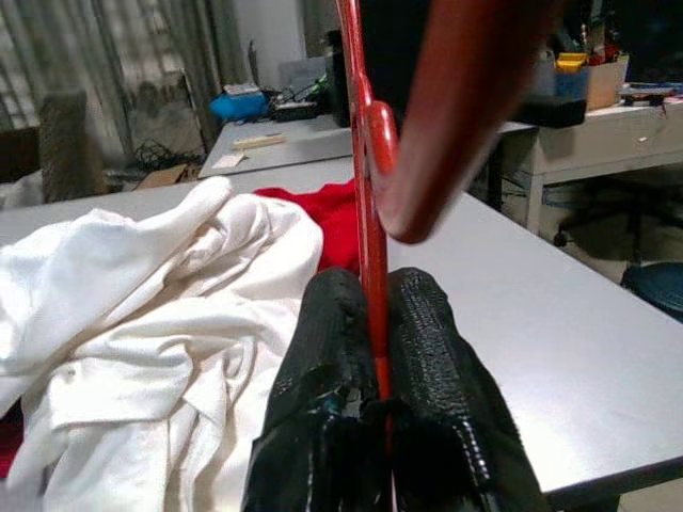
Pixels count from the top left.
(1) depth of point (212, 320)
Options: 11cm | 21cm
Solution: 21cm
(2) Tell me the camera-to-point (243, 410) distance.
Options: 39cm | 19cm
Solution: 19cm
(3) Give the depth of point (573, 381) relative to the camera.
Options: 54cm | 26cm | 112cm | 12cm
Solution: 26cm
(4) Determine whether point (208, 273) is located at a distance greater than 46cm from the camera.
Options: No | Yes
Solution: No
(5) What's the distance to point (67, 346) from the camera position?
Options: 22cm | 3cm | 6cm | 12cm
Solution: 22cm
